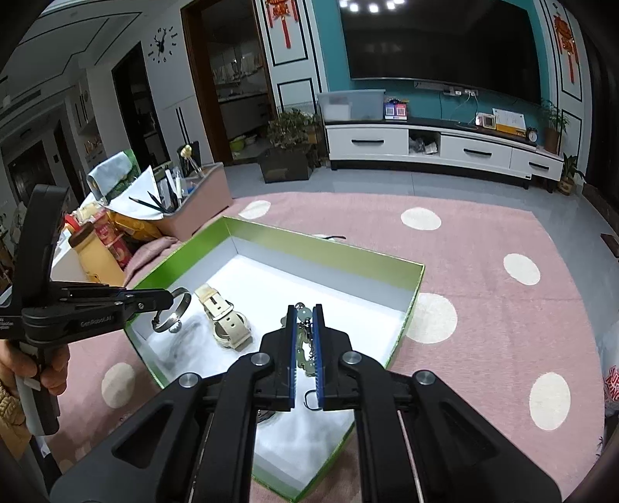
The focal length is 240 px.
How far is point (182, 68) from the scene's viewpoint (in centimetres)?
175.7

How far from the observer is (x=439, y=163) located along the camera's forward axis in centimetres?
145.0

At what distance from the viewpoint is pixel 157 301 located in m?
0.185

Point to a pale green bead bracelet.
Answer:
(304,348)

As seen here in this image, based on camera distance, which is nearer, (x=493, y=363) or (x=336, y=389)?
(x=336, y=389)

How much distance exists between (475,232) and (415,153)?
57.11 inches

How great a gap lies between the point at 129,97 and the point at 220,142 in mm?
2119

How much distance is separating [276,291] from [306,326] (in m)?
0.172

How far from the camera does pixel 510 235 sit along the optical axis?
0.975ft

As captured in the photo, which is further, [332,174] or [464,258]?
[332,174]

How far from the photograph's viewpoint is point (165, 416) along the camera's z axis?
4.7 cm

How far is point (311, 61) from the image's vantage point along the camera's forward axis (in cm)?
149.6

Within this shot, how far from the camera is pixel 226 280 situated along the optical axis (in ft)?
1.073

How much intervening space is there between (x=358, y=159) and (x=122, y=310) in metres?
1.778

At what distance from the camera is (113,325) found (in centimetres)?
12.0

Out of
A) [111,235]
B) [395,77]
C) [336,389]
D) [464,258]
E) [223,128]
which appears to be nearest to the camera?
[336,389]

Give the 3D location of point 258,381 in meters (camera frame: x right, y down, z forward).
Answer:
(-0.016, 0.043, 0.070)

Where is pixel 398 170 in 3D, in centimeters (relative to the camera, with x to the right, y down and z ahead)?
(70.4, -61.7, 164.7)
